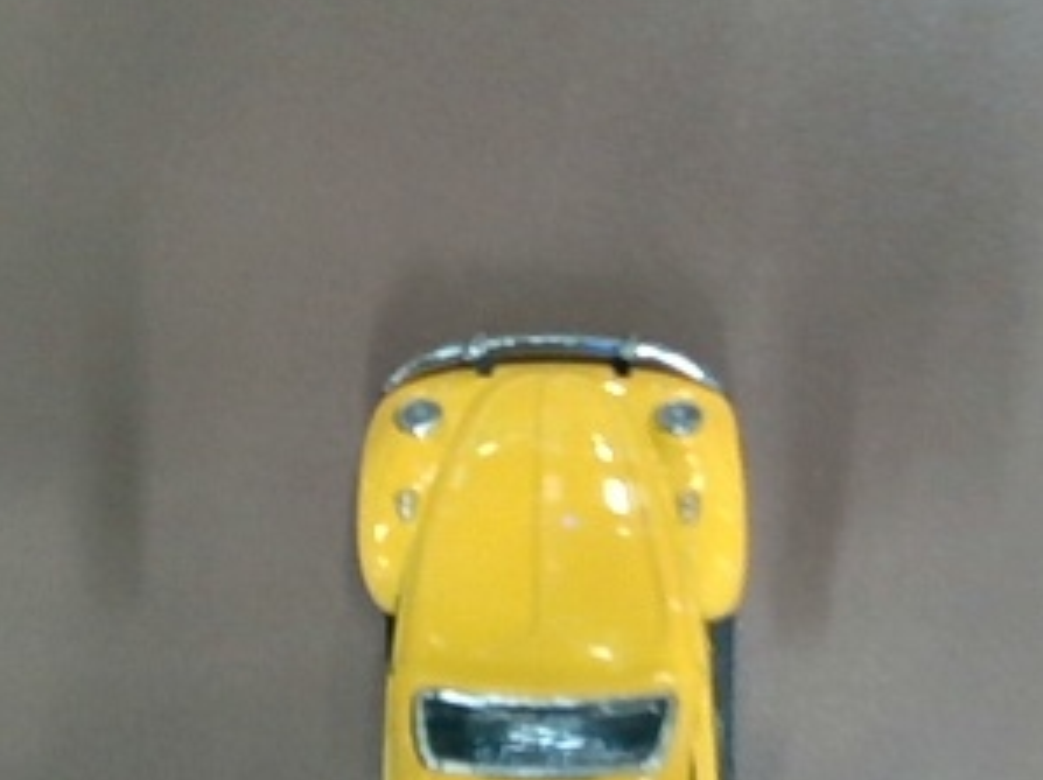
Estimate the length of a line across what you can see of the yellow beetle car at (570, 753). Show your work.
Physical span ≈ 3.8 cm
Endpoints: (386, 753), (729, 753)
Span in the image = 729 − 386 = 343 px
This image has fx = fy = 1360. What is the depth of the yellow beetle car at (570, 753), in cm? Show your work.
Distance from the camera = focal length × physical span / span in the image = 1360 × 3.8 / 343 = 15.1 cm
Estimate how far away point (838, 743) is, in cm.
18.3
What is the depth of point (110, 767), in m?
0.189
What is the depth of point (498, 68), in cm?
17.2
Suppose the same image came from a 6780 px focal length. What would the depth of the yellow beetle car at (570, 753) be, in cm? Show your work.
Distance from the camera = focal length × physical span / span in the image = 6780 × 3.8 / 343 = 75.1 cm
